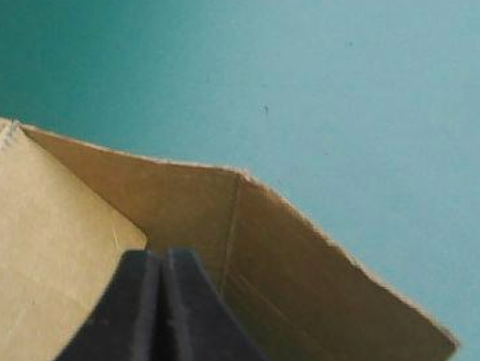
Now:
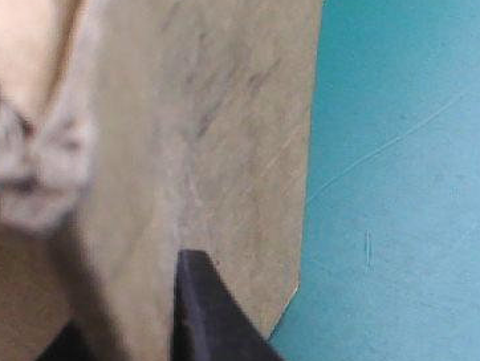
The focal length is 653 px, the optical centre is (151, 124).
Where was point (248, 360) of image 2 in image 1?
on the gripper
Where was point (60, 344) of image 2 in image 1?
on the gripper
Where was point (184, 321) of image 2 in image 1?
on the gripper
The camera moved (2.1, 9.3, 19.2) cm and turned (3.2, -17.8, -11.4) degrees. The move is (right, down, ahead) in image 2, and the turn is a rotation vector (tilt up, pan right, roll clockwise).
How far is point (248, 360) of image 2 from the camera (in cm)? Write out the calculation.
Match in image 1: it moves with the camera, so can't triangulate
Depth ≈ 8.2 cm
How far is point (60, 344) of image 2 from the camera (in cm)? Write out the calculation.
Match in image 1: it moves with the camera, so can't triangulate
Depth ≈ 8.5 cm
